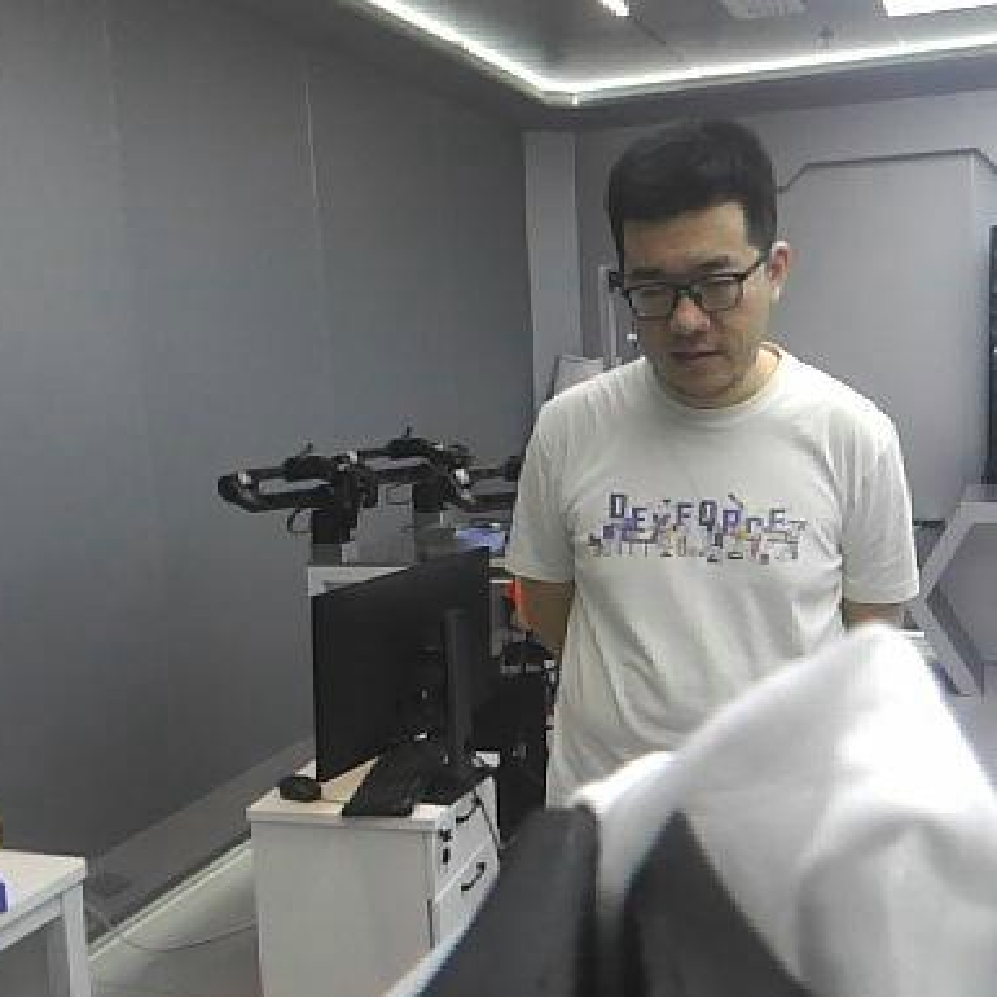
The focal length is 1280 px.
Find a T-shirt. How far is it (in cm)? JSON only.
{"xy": [713, 532], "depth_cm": 149.7}
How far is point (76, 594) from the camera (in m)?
3.04
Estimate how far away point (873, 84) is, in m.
5.38
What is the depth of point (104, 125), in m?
3.10
